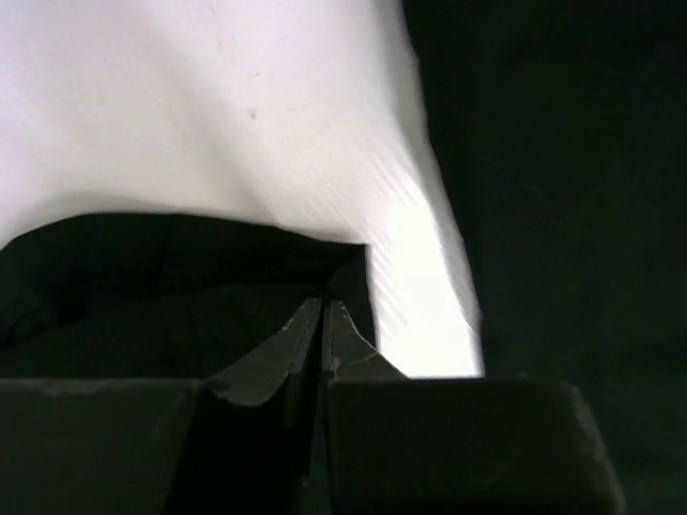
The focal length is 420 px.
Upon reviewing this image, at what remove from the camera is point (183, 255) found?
0.178 m

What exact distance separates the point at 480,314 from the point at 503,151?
76 millimetres

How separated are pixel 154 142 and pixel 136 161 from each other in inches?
0.42

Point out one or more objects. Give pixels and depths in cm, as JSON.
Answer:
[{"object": "trousers", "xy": [162, 290], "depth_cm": 18.3}]

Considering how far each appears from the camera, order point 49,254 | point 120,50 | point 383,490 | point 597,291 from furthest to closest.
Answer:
point 597,291 → point 49,254 → point 120,50 → point 383,490

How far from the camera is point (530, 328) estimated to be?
0.200 m

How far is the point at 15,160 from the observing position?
0.163 metres

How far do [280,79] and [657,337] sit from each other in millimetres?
212

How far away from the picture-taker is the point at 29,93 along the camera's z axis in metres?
0.155

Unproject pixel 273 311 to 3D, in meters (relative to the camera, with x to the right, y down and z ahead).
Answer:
(-0.032, 0.021, 0.184)

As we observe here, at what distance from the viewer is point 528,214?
181 mm

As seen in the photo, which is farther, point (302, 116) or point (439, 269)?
point (439, 269)

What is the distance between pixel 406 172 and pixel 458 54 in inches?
1.89

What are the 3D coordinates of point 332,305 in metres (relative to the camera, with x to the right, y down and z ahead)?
(-0.005, 0.013, 0.135)

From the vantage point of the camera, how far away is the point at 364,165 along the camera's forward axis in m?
0.173

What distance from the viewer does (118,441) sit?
0.031 m

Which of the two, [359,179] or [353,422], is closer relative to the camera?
[353,422]

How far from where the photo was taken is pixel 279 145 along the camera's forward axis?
168mm
